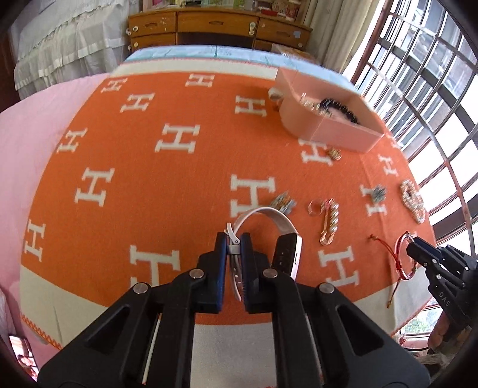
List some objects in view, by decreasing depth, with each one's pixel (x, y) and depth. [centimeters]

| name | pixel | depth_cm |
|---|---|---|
| black bead bracelet | [325, 104] | 27.1 |
| pink plastic box | [304, 124] | 20.6 |
| silver brooch | [378, 195] | 19.2 |
| silver brooch | [283, 203] | 16.6 |
| orange blanket | [142, 183] | 16.6 |

